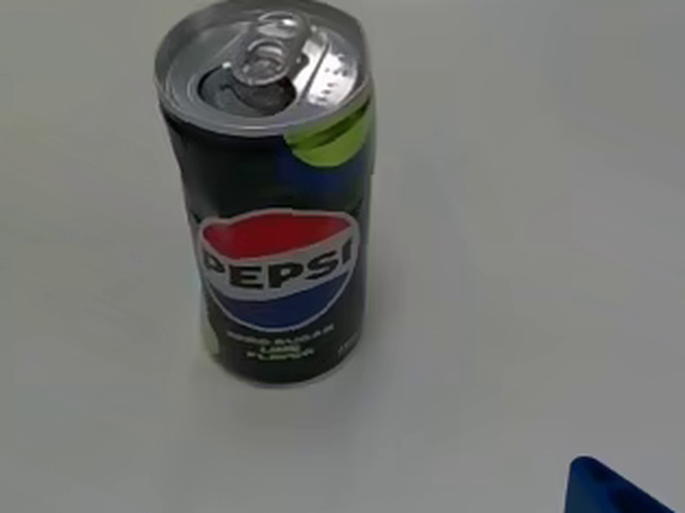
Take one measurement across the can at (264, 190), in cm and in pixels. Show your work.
Actual size ≈ 4.6 cm
Endpoints: (185, 204), (368, 173)
Size in the image = √((368 − 185)² + (204 − 173)²) = 186 px
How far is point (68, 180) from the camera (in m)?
0.327
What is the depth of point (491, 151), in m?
0.320
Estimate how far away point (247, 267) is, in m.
0.218
